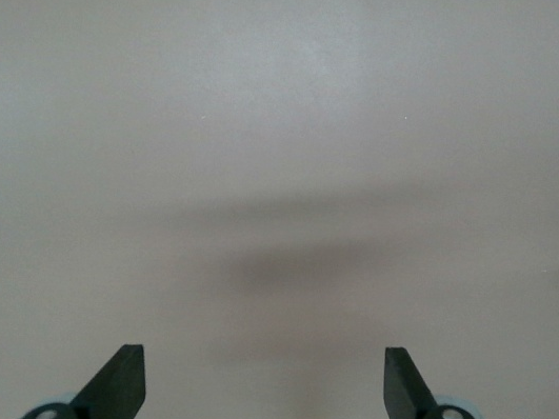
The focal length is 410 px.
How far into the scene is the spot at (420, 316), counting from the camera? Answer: 593 mm
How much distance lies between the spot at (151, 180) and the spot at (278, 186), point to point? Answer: 175 mm
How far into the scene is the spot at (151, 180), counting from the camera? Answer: 563 mm
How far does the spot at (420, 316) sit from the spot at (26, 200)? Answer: 585 mm
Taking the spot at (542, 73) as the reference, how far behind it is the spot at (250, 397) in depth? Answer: 117 mm
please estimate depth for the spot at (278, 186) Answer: 559 mm
